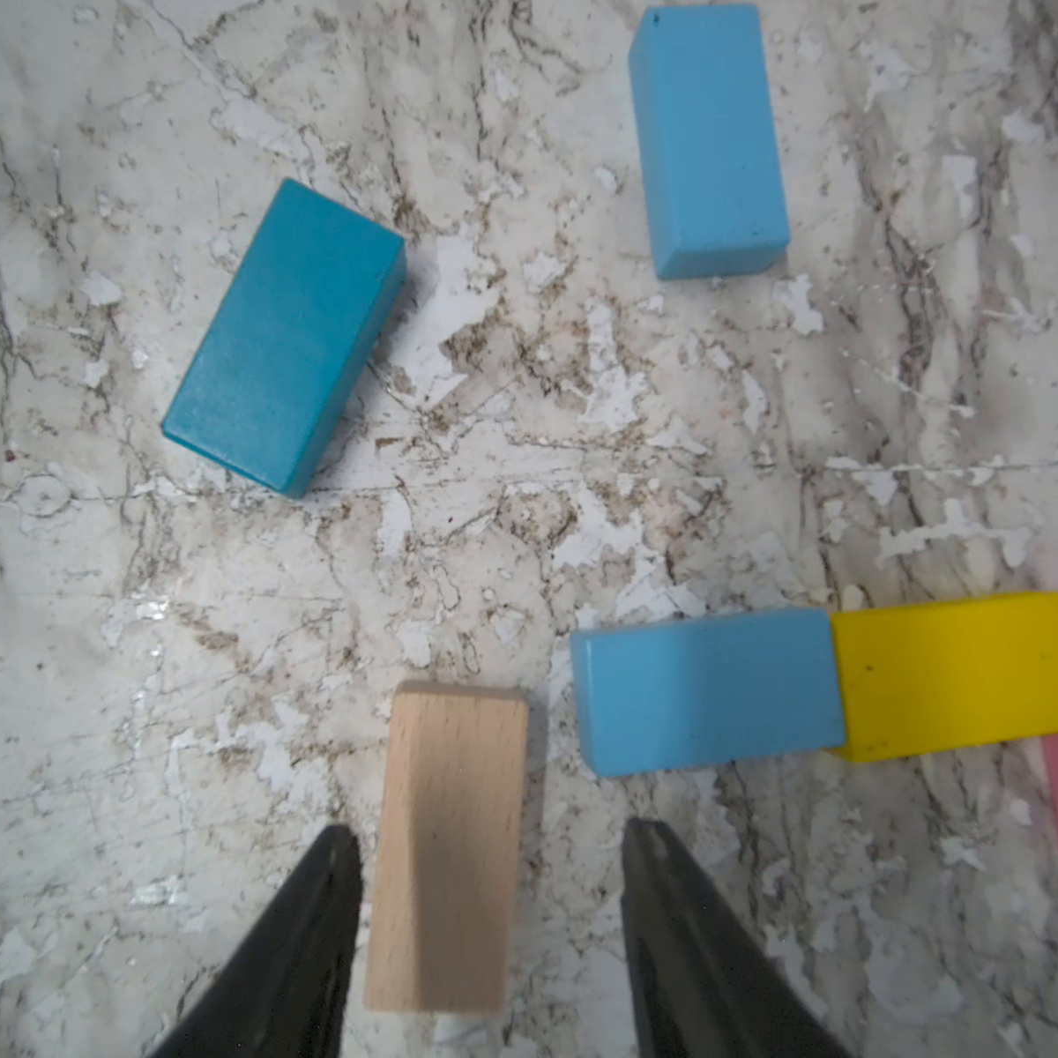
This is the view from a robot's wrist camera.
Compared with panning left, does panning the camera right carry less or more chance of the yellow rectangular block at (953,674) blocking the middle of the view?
More

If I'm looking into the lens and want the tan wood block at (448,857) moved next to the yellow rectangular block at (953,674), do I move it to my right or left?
Left

